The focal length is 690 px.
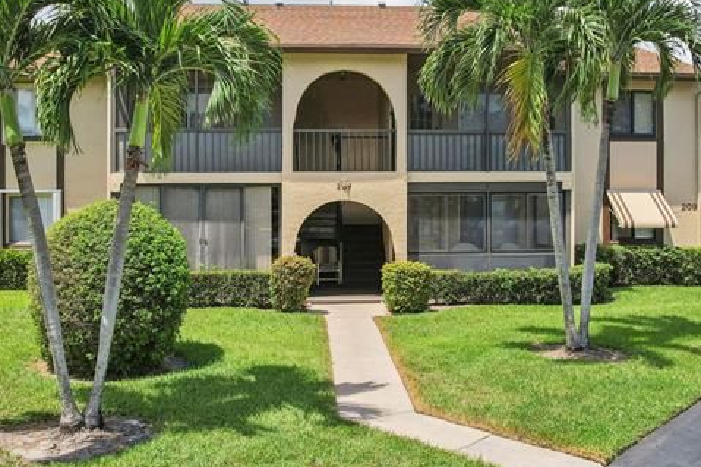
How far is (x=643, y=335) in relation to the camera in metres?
14.2

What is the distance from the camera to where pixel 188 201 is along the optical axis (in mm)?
19145

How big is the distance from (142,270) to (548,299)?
11.6m

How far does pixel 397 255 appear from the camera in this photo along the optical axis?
63.4ft

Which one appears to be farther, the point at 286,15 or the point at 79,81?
the point at 286,15

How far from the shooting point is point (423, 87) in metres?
13.5

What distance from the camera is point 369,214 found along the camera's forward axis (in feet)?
78.5

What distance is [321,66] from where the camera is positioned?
18.8 m

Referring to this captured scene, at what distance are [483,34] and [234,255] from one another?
10.2 metres

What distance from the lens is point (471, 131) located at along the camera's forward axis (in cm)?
1957

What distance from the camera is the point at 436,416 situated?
9.61 metres

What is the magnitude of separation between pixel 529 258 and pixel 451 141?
4.00 metres

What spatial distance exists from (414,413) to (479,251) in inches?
416

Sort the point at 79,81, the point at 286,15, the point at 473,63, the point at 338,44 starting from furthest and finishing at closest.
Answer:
the point at 286,15
the point at 338,44
the point at 473,63
the point at 79,81

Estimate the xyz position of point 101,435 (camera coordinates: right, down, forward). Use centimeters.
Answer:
(-290, 234, 827)

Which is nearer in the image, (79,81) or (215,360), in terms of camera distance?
(79,81)

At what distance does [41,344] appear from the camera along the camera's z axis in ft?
34.3

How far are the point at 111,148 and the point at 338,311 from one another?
7656mm

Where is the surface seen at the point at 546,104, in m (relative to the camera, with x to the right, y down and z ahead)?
(3.40, -2.24, 11.90)

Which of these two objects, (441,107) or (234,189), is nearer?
(441,107)

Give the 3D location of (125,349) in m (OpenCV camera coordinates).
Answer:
(-3.41, 1.73, 10.65)

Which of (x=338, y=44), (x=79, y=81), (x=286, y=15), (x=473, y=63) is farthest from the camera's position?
(x=286, y=15)

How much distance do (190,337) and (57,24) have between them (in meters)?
7.43
